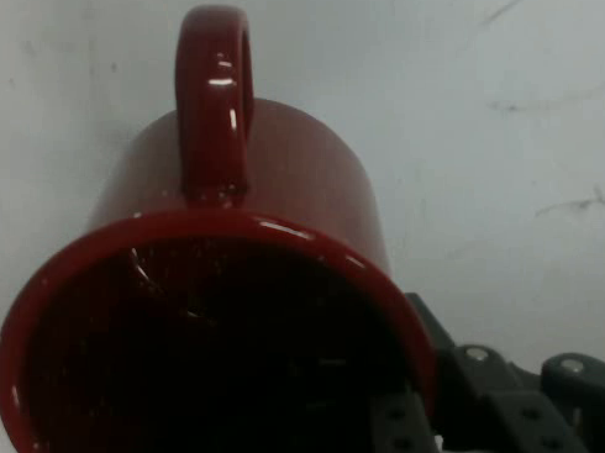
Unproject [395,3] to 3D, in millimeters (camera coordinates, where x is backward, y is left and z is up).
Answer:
(-292, -36, 88)

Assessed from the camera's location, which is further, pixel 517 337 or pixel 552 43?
pixel 517 337

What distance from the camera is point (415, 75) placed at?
29.8 centimetres

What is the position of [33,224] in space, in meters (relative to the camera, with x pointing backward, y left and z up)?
(-0.327, 0.119, 0.001)

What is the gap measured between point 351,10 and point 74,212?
146 millimetres

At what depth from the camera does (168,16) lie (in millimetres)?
301

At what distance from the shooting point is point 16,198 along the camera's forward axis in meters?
0.325

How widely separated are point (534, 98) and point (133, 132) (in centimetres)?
16.3

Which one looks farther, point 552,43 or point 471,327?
point 471,327

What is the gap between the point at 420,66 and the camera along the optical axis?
297mm

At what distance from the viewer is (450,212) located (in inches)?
12.23

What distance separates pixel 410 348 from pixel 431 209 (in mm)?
179

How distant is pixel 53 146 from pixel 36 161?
0.011 metres

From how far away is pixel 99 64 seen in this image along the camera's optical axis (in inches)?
12.11

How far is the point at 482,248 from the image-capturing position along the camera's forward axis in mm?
313

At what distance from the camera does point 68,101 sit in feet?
1.025

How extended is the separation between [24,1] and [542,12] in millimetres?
208

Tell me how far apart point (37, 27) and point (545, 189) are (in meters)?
0.218

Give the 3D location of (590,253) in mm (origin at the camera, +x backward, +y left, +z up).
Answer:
(-310, -116, -11)

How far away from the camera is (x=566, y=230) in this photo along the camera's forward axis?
0.308 meters
